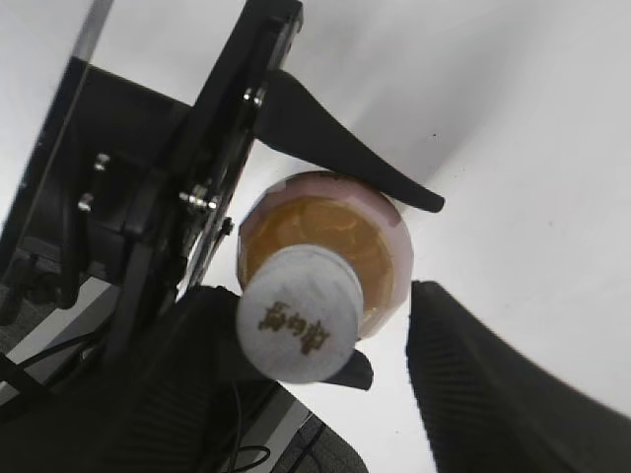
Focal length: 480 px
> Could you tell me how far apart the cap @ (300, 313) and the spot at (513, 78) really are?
24.6 centimetres.
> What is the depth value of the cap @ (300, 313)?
10.3 centimetres.
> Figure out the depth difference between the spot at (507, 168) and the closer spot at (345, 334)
19.7 centimetres.
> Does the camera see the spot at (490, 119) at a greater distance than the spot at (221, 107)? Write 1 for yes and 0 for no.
1
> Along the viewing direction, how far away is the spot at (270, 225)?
14.6 centimetres.
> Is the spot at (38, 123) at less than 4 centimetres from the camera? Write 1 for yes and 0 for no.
0
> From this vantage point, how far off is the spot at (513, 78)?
29.1 centimetres.
